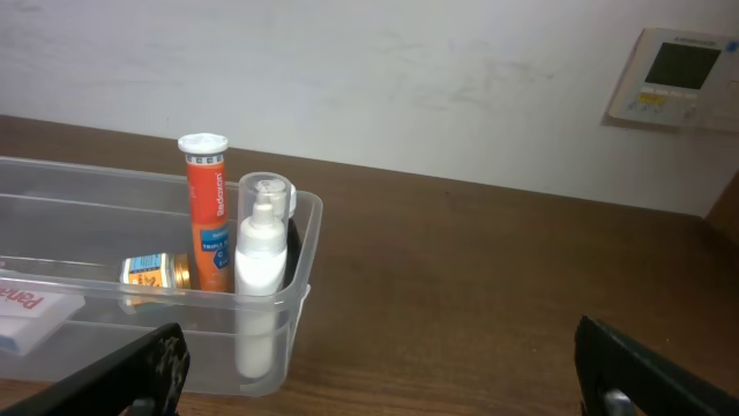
The arm's lateral step to align the jaws with the white cap seen at (x=203, y=143) is 11.9 cm left.
